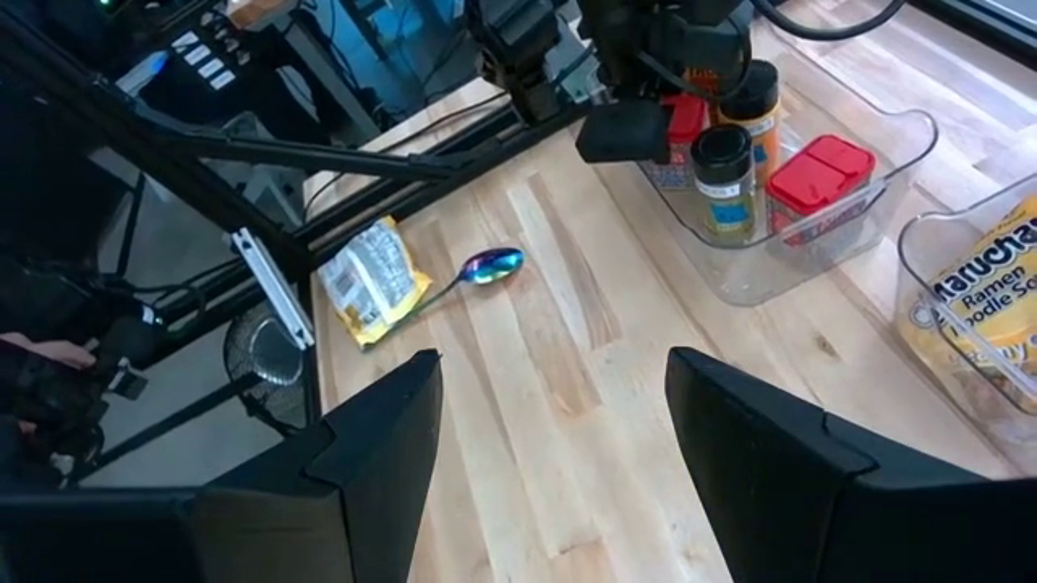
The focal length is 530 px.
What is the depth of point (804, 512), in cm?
7.1
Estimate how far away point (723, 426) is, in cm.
9.2
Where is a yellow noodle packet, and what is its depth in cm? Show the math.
Pixel: (376, 285)
Endpoints: (336, 309), (411, 257)
Apparent size = √((411 - 336)² + (309 - 257)²) = 91 px
Real size ≈ 9.9 cm
Distance = focal length × real size / apparent size = 530 × 9.9 / 91 = 57.7 cm
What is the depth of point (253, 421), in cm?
172.7
